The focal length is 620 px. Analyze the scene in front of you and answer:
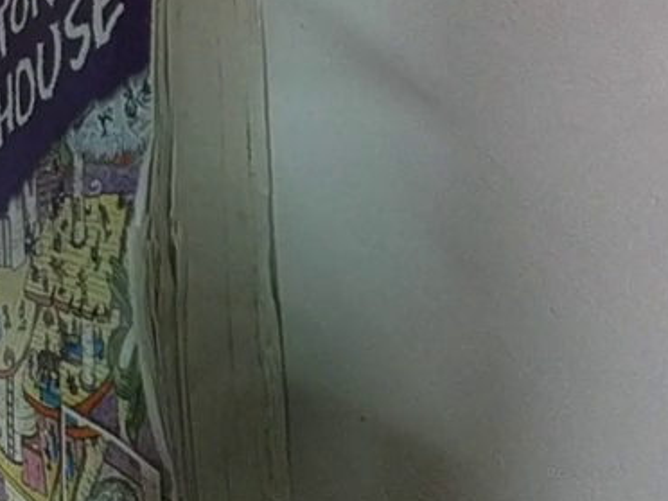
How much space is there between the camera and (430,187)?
0.313 ft

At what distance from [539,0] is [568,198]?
2.9 cm

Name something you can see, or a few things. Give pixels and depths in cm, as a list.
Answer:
- treehouse book (40,252): 11.7 cm

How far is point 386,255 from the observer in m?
0.10

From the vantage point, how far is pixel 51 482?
117mm

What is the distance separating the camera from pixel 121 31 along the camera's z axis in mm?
96

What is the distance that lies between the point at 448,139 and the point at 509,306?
2.7 centimetres

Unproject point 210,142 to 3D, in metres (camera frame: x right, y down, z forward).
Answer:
(-0.020, -0.018, 0.100)

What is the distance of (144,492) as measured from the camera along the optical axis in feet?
0.31

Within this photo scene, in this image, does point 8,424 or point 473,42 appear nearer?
point 473,42

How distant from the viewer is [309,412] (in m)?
0.11

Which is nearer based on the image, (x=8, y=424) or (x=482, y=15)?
(x=482, y=15)

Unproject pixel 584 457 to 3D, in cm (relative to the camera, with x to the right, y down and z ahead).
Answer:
(3.6, 2.9, 8.0)

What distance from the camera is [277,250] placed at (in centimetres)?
11.3

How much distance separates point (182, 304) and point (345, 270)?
2.8 cm

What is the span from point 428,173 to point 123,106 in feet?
0.17

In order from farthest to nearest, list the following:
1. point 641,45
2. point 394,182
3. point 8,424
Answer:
point 8,424 → point 394,182 → point 641,45

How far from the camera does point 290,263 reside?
111 mm
